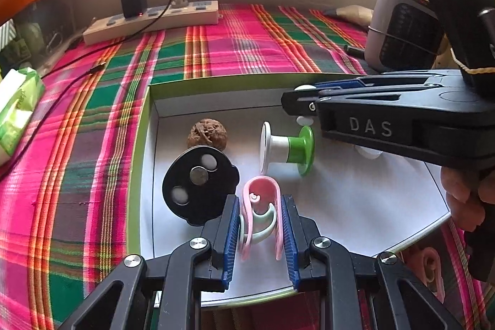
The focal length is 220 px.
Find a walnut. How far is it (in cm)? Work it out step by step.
Pixel: (207, 135)
Endpoints: (189, 132), (227, 135)
Apparent size = √((227 − 189)² + (135 − 132)²) = 38 px
Real size ≈ 2.5 cm
Distance from the camera = focal length × real size / apparent size = 220 × 2.5 / 38 = 14.5 cm
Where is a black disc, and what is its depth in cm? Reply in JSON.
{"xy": [200, 179], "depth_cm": 11.3}
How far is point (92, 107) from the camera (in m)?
0.18
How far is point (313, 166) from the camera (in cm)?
15.5
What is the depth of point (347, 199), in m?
0.14
